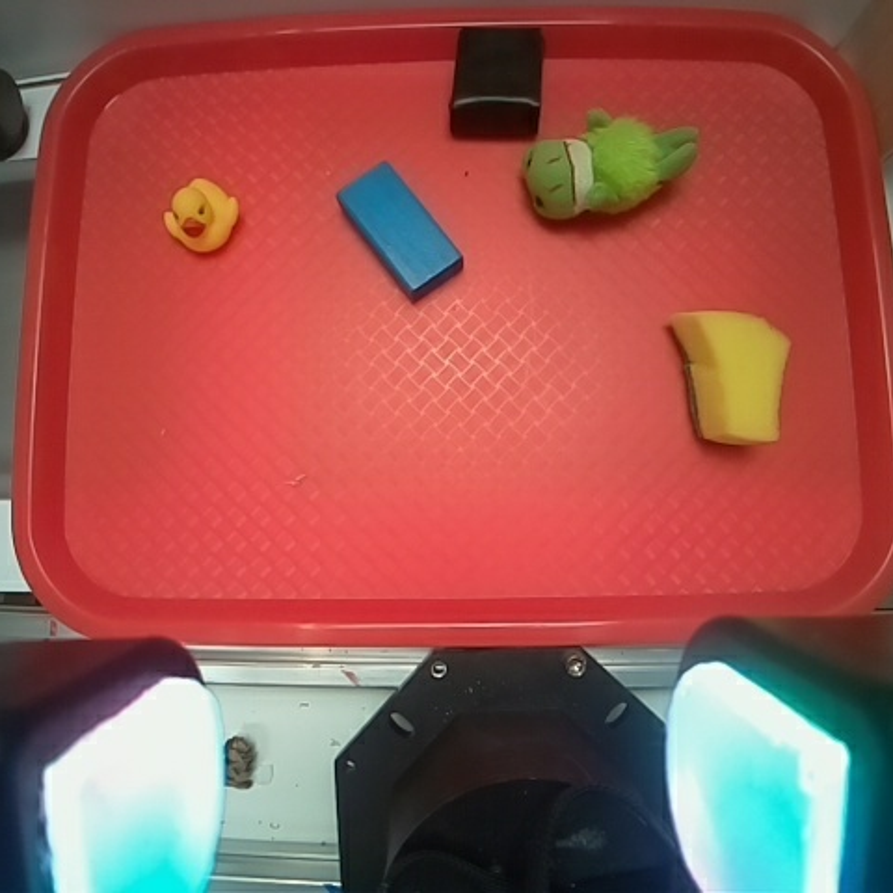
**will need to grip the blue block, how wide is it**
3.1 centimeters

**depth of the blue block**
28.5 centimeters

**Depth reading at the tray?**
27.5 centimeters

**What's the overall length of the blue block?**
6.5 centimeters

